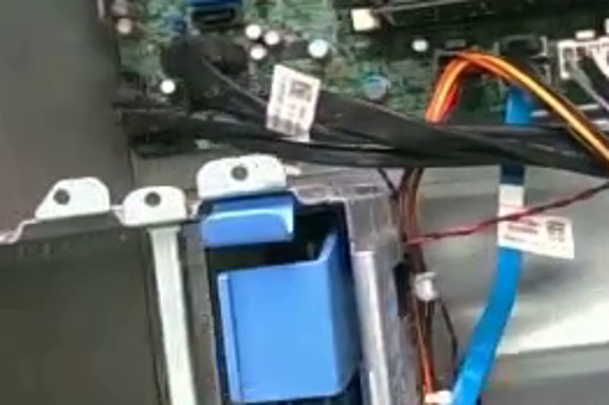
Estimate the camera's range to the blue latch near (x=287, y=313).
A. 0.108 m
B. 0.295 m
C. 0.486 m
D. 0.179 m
D
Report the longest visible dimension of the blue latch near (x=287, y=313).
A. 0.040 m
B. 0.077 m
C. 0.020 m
A
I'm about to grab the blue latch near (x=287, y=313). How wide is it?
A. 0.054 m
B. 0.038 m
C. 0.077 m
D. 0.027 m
D
